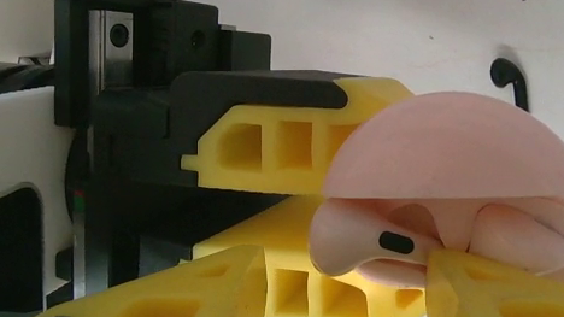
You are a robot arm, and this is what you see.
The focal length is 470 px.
pointing at the pale pink charging case near (457,147): required horizontal and vertical move
[m] -> right by 0.02 m / up by 0.03 m
